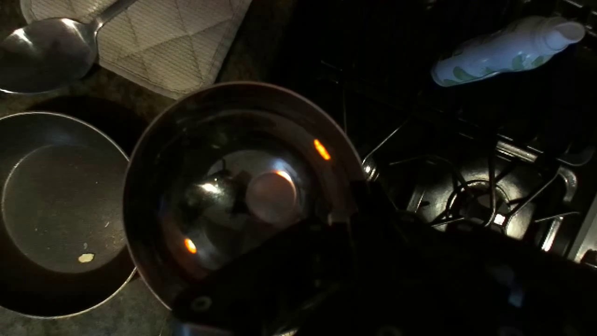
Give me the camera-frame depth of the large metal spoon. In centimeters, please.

around 34.0 centimetres

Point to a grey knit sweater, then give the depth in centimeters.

grey knit sweater not visible

